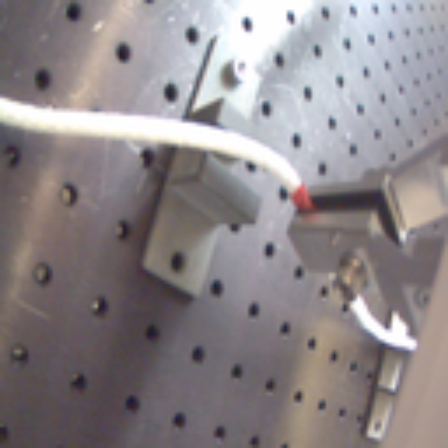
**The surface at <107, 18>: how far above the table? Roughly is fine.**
It's 0.00 meters up.

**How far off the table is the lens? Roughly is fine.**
It's 0.14 meters up.

